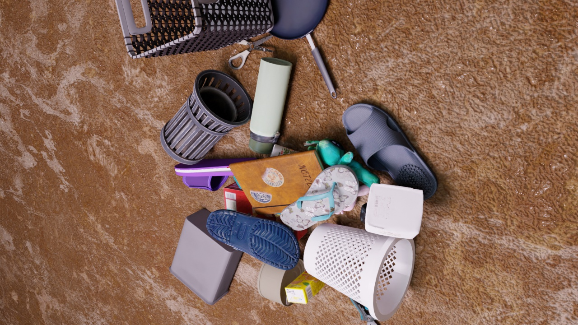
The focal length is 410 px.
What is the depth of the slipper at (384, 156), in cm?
88.5
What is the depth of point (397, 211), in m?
0.82
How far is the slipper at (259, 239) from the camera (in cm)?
106.3
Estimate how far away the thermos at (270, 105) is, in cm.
101.2
